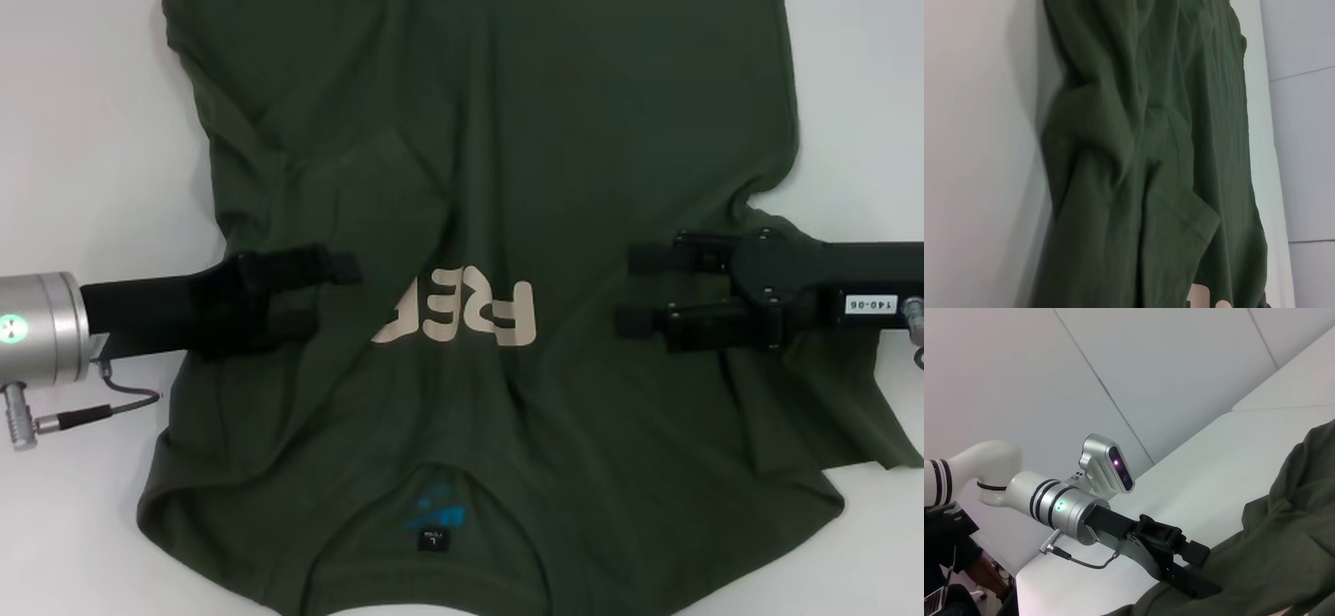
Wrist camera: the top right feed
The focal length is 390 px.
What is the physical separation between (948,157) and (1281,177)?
2.810 feet

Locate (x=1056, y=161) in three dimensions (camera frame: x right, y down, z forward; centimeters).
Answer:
(-2.9, 0.2, 16.6)

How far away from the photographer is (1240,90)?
22.67 inches

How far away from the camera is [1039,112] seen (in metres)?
0.163

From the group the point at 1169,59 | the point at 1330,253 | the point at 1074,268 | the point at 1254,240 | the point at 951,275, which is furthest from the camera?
the point at 1330,253

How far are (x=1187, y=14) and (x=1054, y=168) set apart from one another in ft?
0.824

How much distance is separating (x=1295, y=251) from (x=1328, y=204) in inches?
4.73

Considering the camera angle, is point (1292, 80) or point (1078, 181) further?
point (1292, 80)

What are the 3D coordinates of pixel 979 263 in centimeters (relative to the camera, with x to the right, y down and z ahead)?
(-4.6, 3.4, 12.5)

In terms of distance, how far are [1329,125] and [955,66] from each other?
2.917 ft

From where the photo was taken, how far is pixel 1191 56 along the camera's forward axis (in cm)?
35.2

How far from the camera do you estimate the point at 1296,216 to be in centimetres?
84.1

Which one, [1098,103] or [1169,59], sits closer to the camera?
[1098,103]

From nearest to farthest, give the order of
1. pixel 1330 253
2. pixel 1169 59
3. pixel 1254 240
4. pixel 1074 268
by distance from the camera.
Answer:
pixel 1074 268 → pixel 1169 59 → pixel 1254 240 → pixel 1330 253

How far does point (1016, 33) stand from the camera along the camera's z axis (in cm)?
15.9

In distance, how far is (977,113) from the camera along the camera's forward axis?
0.440ft

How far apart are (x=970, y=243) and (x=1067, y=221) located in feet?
0.144

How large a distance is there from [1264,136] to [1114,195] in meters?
0.637

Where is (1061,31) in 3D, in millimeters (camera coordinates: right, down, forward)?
(-28, -54, 171)

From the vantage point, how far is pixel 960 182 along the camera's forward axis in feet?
0.404

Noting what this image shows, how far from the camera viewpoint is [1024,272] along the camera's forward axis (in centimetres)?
14.1

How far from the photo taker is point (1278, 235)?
2.287 feet
